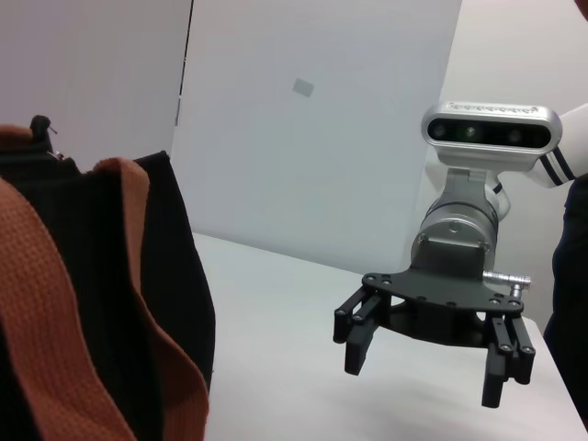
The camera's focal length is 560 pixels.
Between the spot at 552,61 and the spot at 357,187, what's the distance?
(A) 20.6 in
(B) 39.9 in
B
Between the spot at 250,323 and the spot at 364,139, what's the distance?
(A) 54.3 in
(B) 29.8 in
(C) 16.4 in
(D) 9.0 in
C
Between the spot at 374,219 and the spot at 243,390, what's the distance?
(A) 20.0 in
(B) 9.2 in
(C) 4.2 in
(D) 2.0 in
A
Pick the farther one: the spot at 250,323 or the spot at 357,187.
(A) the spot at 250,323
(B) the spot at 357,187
B
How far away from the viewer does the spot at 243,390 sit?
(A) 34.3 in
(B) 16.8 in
B
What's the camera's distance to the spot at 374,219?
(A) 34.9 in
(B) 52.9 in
A
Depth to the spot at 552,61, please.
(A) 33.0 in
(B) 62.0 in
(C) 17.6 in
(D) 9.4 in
B
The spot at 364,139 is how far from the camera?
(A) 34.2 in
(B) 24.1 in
A
